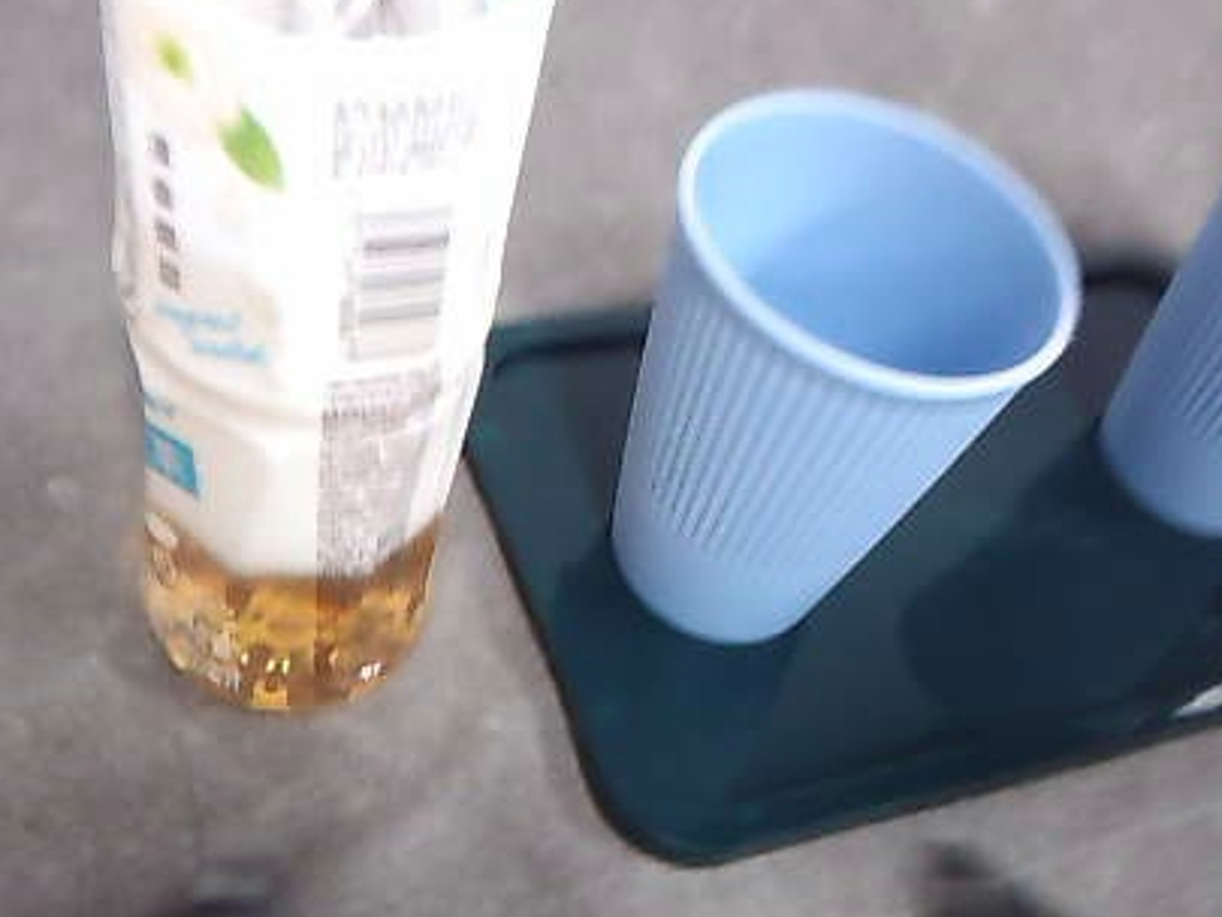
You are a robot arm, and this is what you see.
If you faced the camera, which of your ears, right or left, would be nearer to the tray at <1033, 628>? Answer: left
Would pulling the blue cup at <870, 282> to the left bring it closer to the centre of the photo? Answer: yes
